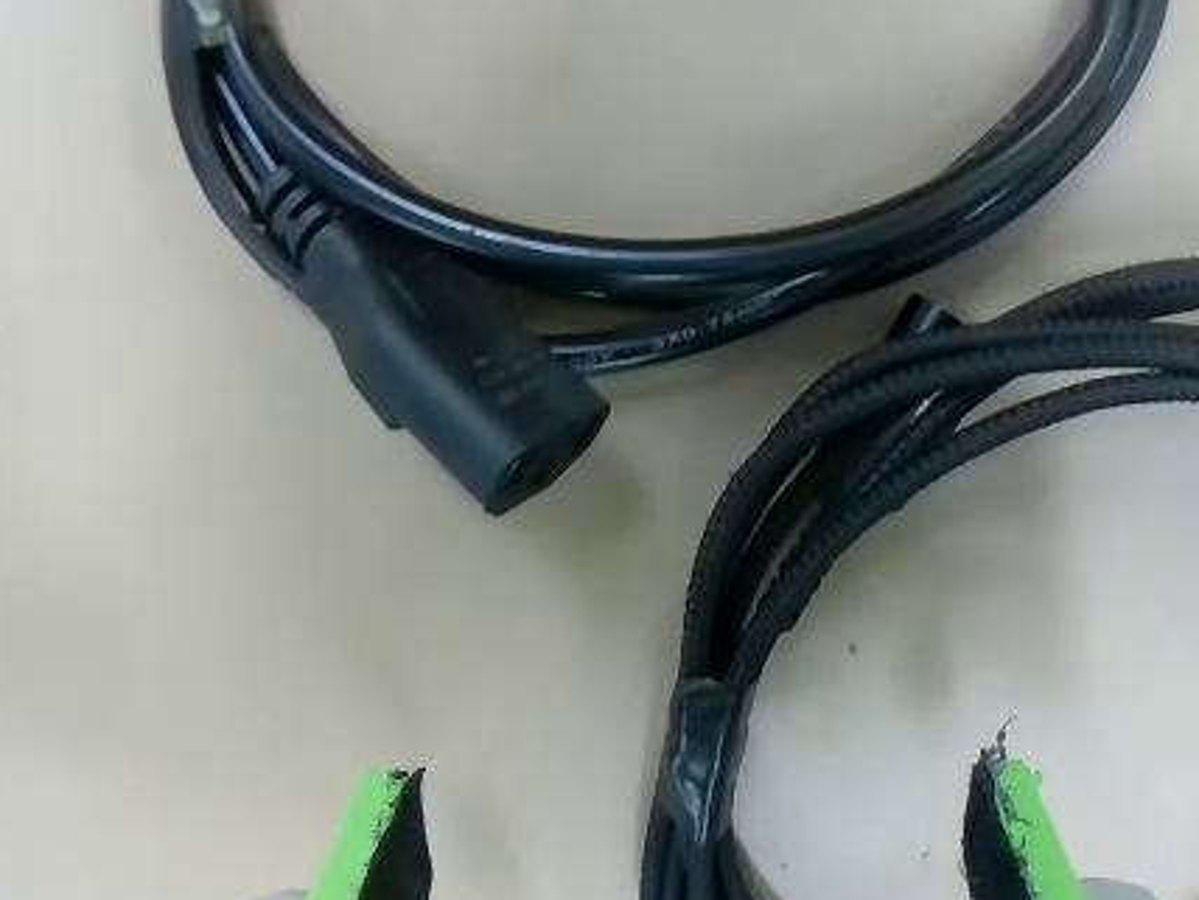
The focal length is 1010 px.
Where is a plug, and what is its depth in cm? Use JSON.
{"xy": [441, 368], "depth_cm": 12.4}
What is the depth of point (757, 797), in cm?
17.9
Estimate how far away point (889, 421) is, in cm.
15.0
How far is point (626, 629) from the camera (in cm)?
16.9
